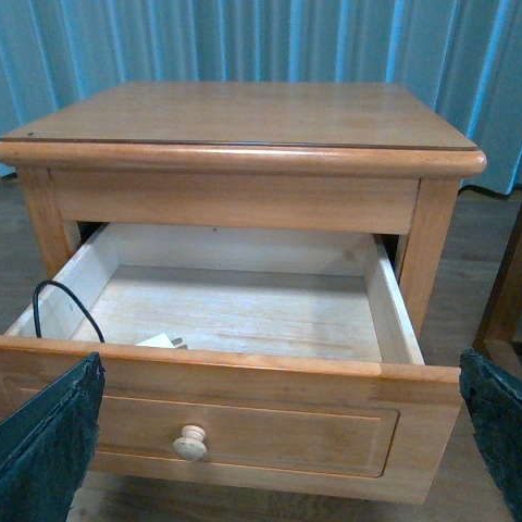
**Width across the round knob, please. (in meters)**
about 0.021 m

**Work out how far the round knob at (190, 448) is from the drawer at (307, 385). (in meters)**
about 0.097 m

